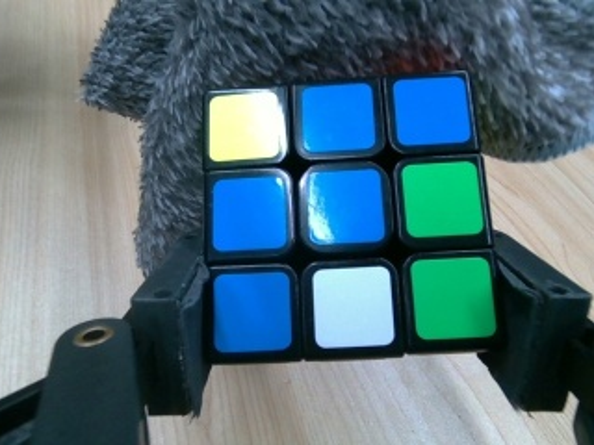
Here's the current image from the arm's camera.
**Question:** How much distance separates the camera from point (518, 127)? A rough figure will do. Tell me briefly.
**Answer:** Looks like 108 mm.

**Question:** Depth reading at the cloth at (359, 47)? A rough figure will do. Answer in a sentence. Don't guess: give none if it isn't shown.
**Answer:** I'd estimate 105 mm.

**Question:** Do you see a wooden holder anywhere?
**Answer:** No

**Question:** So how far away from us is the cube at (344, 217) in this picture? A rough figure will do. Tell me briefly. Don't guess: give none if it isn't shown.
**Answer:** Approximately 81 mm.

